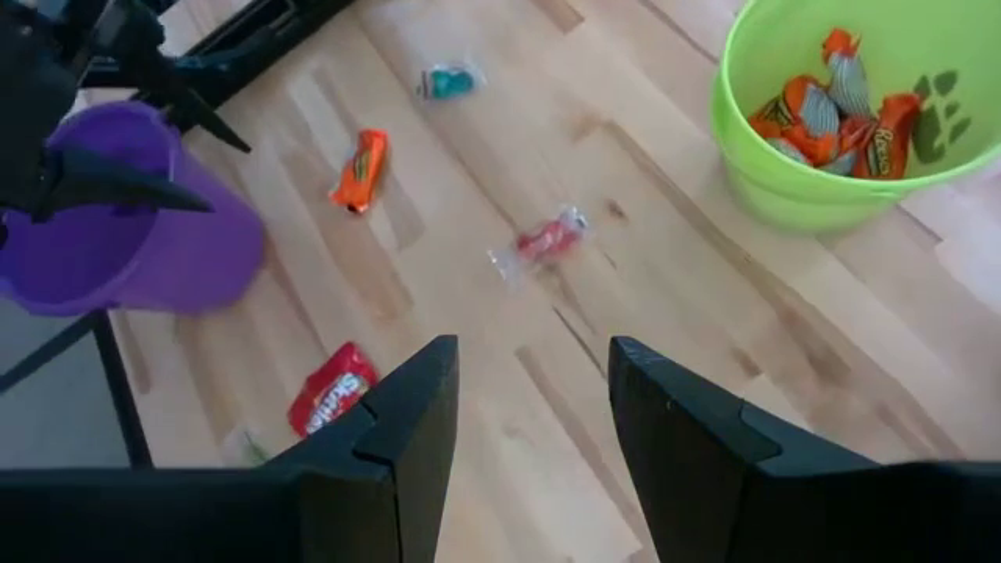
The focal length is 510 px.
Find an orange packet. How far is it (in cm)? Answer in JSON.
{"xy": [352, 194], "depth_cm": 44.8}
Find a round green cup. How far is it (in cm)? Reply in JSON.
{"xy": [929, 52], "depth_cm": 30.2}
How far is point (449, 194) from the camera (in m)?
0.44
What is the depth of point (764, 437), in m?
0.06
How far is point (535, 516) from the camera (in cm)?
34.9
